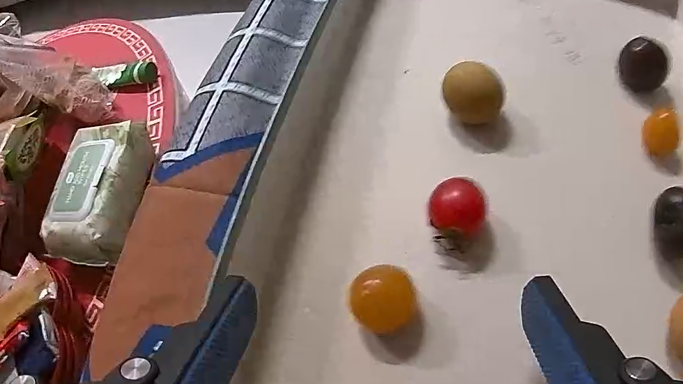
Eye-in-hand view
Question: If a pan meant to centre the white tray near 524,19 went the wrong way, which edge of the view would the white tray near 524,19 drift toward, left or right?
Answer: right

Question: Which way should a virtual pan shift the view, left or right, so that the red tomato near 458,205 drifts toward the centre?
Answer: right

Question: To centre the red tomato near 458,205 in the frame, would a right or left pan of the camera help?
Answer: right

